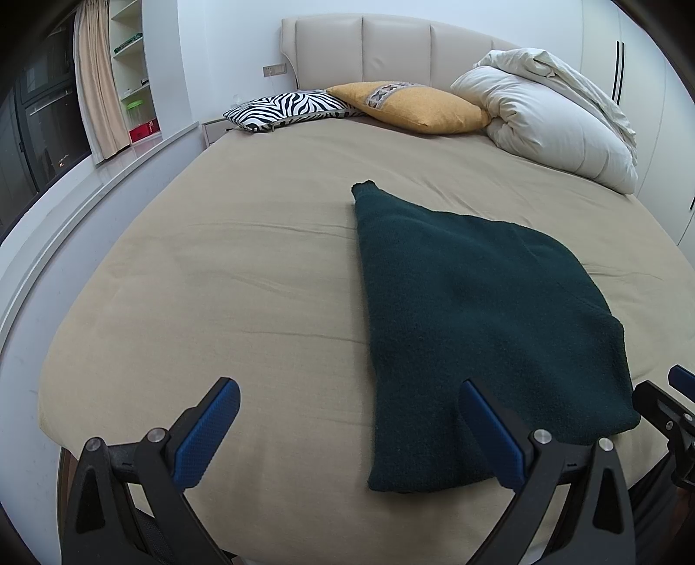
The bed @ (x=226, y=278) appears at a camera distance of 231 millimeters.
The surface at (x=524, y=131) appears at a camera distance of 466 millimeters.
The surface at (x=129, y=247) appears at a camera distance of 277 millimeters.
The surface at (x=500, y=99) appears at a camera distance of 492 millimeters.
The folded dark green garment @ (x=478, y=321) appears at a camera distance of 157 millimeters.
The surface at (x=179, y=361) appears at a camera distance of 173 millimeters.
